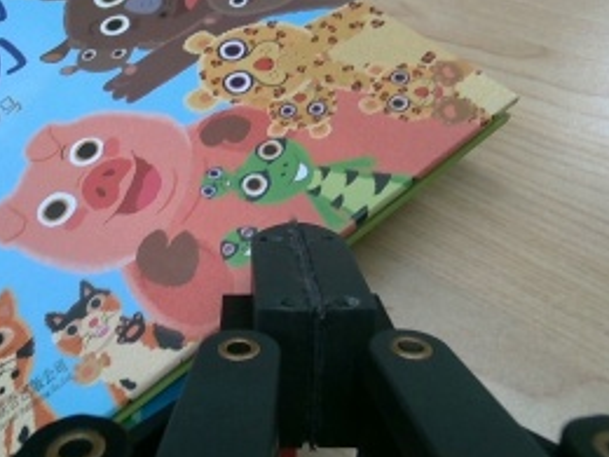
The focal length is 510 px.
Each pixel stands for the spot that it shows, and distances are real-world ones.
As the crow flies, pixel (127, 315) to pixel (598, 284) is 11 centimeters.
The estimated depth of pixel (127, 315) from the camera is 9 centimeters.
Between pixel (507, 219) and pixel (375, 254), the distance is 4 centimeters.
From where the picture was taken, pixel (319, 371) is about 7 centimeters away.
